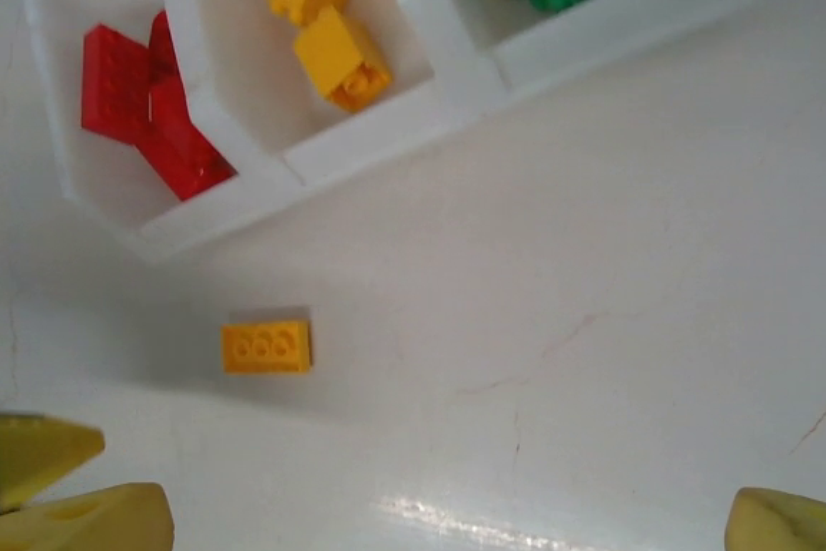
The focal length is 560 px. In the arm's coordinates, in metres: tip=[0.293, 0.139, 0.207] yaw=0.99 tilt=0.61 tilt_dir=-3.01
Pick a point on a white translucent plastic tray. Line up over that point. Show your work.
White translucent plastic tray: pixel (467, 47)
Going straight down, the gripper lands at: (615, 377)
Gap right in the image: about -0.054 m
Gap up in the image: about 0.143 m
Image right, in the arm's axes = (cos(yaw), sin(yaw)) = (cos(0.99), sin(0.99)) = (0.549, 0.836)
Image up, in the arm's axes = (-sin(yaw), cos(yaw)) = (-0.836, 0.549)
Move = gap right * image right + gap up * image up = -0.054 * (0.549, 0.836) + 0.143 * (-0.836, 0.549) = (-0.149, 0.033) m
Target = tip + move = (0.293, 0.139) + (-0.149, 0.033) = (0.144, 0.172) m
Length of the move = sqrt((-0.149)^2 + 0.033^2) = 0.153 m
Lined up to begin with (within 0.02 m)? 0.153 >= 0.02, so no
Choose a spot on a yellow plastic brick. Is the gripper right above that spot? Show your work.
Yellow plastic brick: pixel (344, 62)
Going straight down, the gripper lands at: (615, 377)
Gap right in the image: about -0.131 m
Gap up in the image: about 0.158 m
Image right, in the arm's axes = (cos(yaw), sin(yaw)) = (cos(0.99), sin(0.99)) = (0.549, 0.836)
Image up, in the arm's axes = (-sin(yaw), cos(yaw)) = (-0.836, 0.549)
Move = gap right * image right + gap up * image up = -0.131 * (0.549, 0.836) + 0.158 * (-0.836, 0.549) = (-0.204, -0.023) m
Target = tip + move = (0.293, 0.139) + (-0.204, -0.023) = (0.089, 0.116) m
Length of the move = sqrt((-0.204)^2 + (-0.023)^2) = 0.205 m
Lined up (within 0.02 m)? 0.205 >= 0.02, so no
